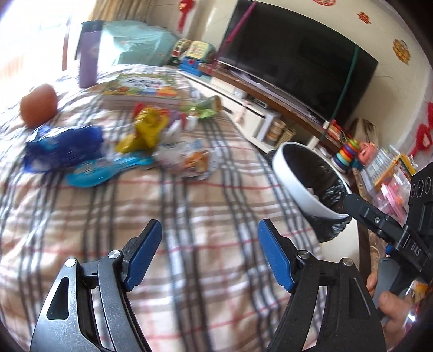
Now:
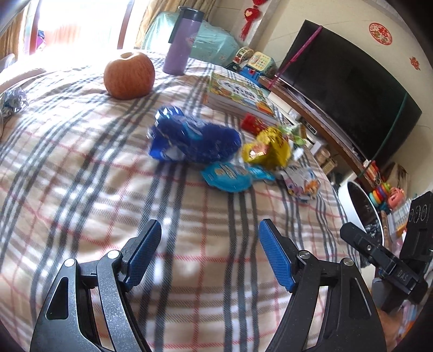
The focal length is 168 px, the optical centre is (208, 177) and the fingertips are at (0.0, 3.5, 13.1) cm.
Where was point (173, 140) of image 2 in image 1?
[36, 155]
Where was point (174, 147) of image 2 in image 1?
[35, 161]
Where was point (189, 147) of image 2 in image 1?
[50, 157]
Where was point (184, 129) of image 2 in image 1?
[41, 144]
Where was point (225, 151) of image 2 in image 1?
[89, 149]
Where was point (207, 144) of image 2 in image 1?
[64, 149]
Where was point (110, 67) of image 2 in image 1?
[21, 104]
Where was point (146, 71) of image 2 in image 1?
[44, 98]
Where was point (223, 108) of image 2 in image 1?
[119, 106]
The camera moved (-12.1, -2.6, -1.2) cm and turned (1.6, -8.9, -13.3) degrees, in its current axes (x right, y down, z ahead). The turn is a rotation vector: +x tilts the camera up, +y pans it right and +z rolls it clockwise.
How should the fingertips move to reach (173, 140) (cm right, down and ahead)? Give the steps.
Match in image 1: (36, 155)
Lens distortion: too large to triangulate
Estimated depth: about 13.8 cm
Right of the camera: about -3.0 cm
Down from the camera: about -3.2 cm
Offset = (right, down, depth) - fingertips = (-3.0, -3.2, 13.8) - (0.0, 3.5, 13.1) = (-3.0, -6.7, 0.7) cm
Between the fingers? no
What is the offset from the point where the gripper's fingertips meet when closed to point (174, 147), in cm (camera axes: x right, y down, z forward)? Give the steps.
Match in image 1: (35, 161)
Lens distortion: too large to triangulate
Estimated depth: about 14.0 cm
Right of the camera = (x - centre x) * depth / focal length = (174 - 208) * 14.0 / 168 = -2.8 cm
Down from the camera = (y - centre y) * depth / focal length = (147 - 177) * 14.0 / 168 = -2.5 cm
Offset = (right, down, depth) - fingertips = (-2.8, -2.5, 14.0) - (0.0, 3.5, 13.1) = (-2.8, -6.0, 0.9) cm
Between the fingers? no
